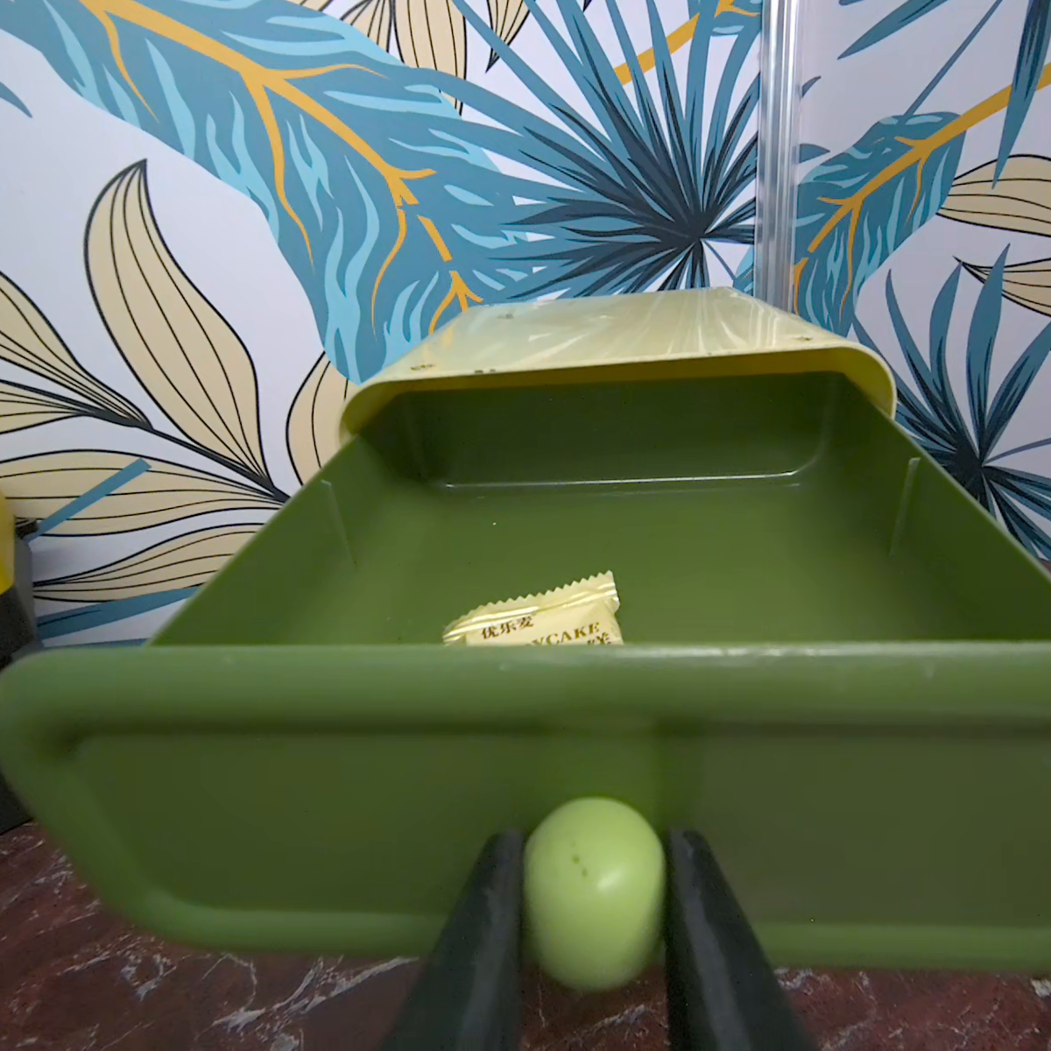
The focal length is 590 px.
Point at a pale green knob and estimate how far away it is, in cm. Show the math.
Location: (596, 851)
Edges: (524, 894), (664, 894)
Size in the image = 664 - 524 = 140 px
Physical size ≈ 1.9 cm
Depth = focal length * physical size / size in the image = 590 * 1.9 / 140 = 8.0 cm
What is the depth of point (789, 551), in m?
0.222
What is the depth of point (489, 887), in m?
0.079
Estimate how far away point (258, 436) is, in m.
0.503
